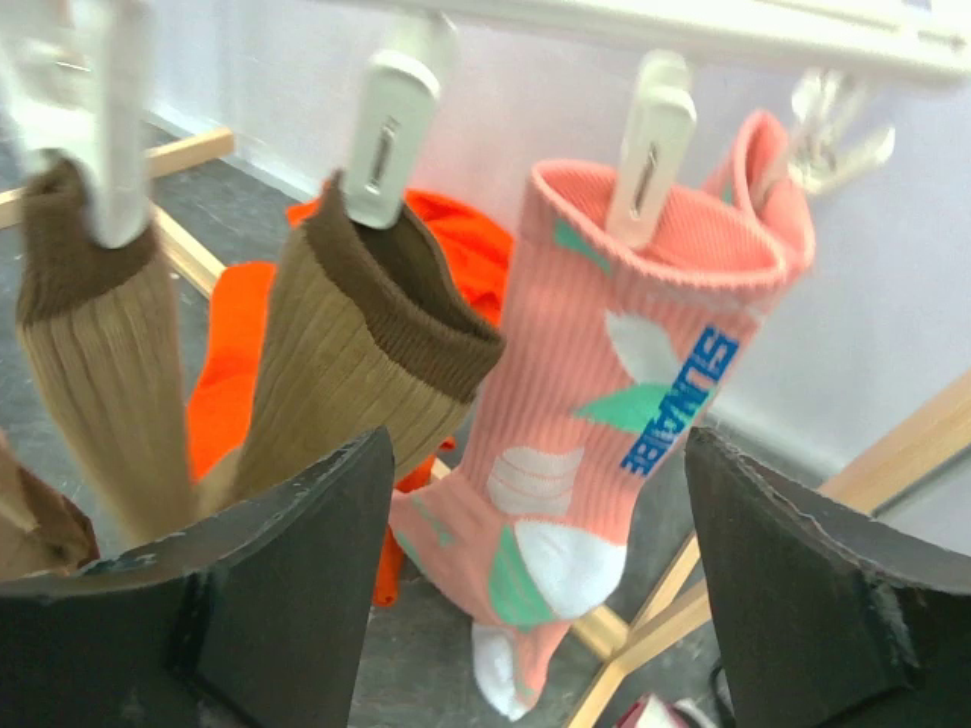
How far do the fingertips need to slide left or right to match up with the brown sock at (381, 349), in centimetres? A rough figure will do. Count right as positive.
-5
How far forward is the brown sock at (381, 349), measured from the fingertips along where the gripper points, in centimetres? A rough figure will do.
5
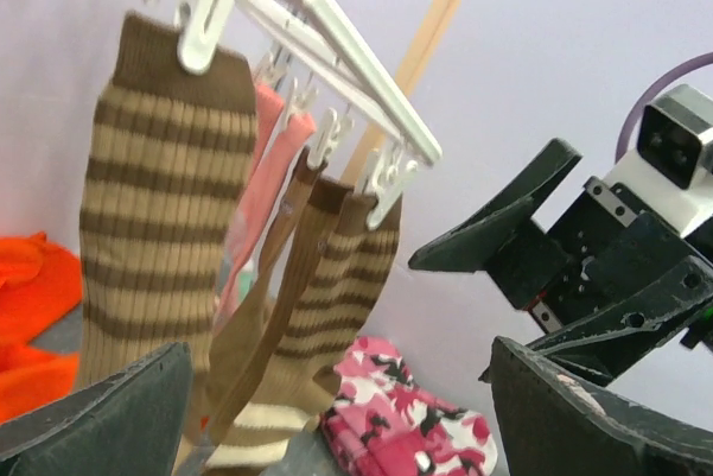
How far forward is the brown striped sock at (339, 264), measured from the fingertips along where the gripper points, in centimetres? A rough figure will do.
16
